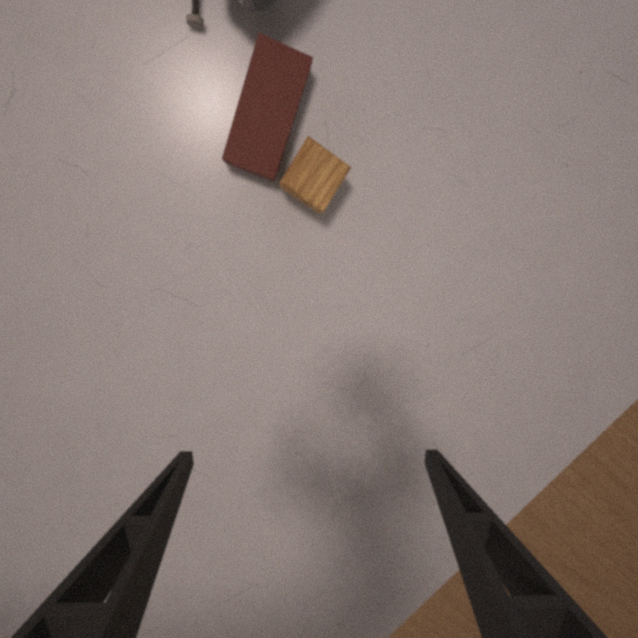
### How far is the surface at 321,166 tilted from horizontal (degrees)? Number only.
0

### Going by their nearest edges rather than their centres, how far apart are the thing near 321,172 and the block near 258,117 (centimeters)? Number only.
0.5

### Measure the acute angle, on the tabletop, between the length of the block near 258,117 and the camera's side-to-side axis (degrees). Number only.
70

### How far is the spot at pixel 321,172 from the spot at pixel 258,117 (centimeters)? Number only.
6.0

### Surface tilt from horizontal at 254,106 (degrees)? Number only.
0

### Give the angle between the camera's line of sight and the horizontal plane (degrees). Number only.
75

